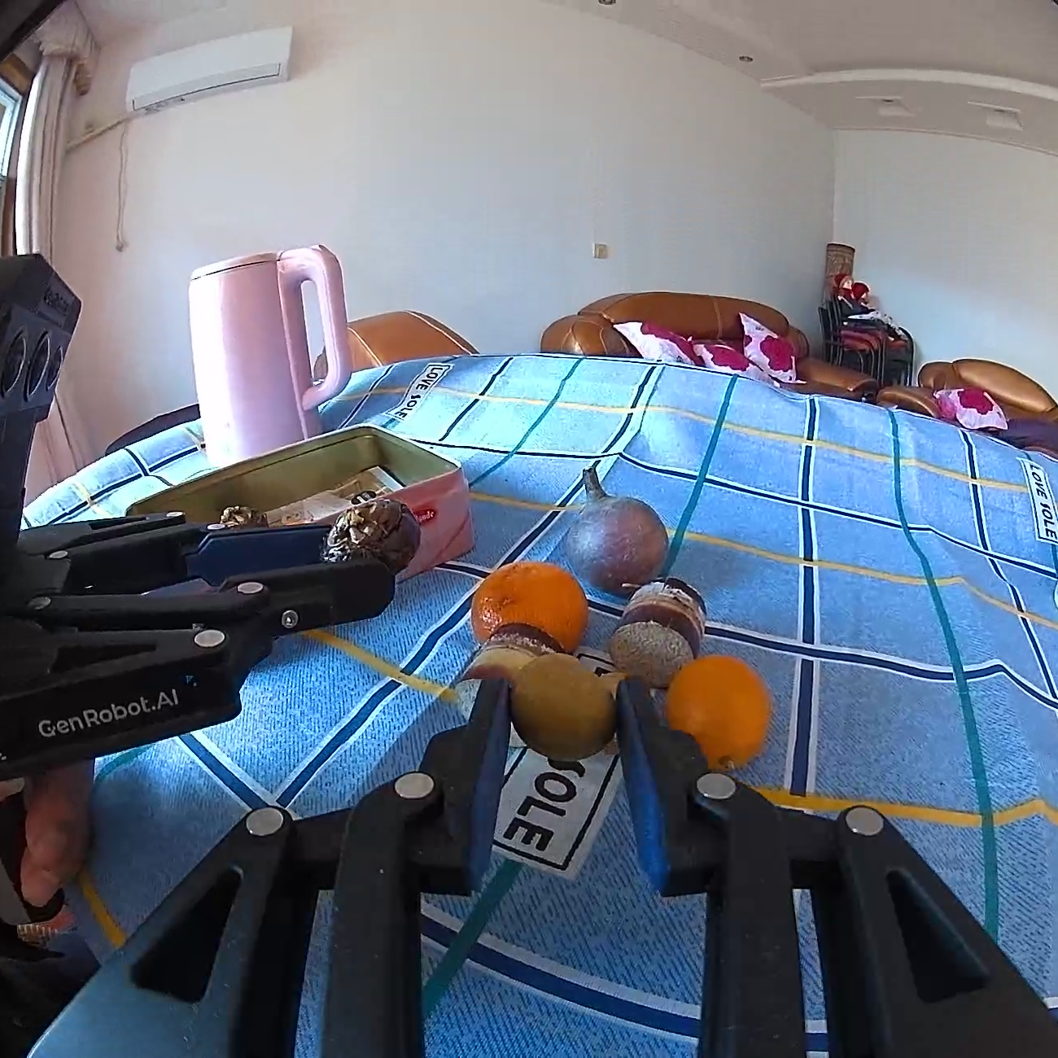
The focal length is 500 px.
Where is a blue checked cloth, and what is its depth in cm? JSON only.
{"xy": [862, 553], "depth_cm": 26.2}
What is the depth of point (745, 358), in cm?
246.9
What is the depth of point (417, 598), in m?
0.236
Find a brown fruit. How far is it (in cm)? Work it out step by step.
Position in the image: (563, 710)
Edges: (563, 654), (563, 759)
Apparent size = 759 - 654 = 105 px
Real size ≈ 2.5 cm
Distance from the camera = focal length * real size / apparent size = 500 * 2.5 / 105 = 11.9 cm
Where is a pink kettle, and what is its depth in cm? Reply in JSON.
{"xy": [256, 387], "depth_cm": 40.7}
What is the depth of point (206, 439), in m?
0.429
